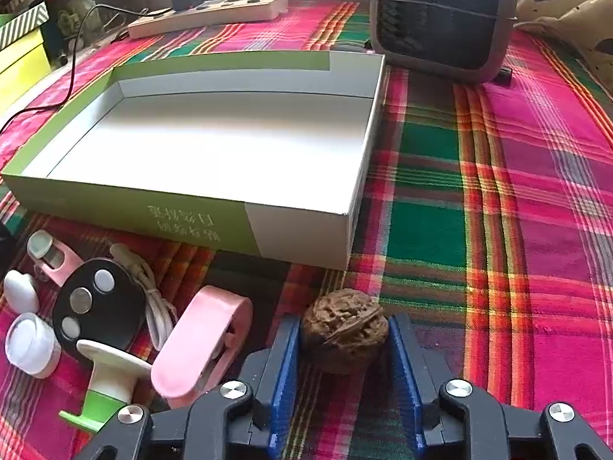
<question>With the gripper opened to 6 cm, will the walnut seen at [345, 325] fit between the fingers? (yes/no)</question>
<answer>Yes.</answer>
<question>Estimate the camera's range to the green-and-white box. (Unit: centimeters)</question>
<answer>19.4</answer>
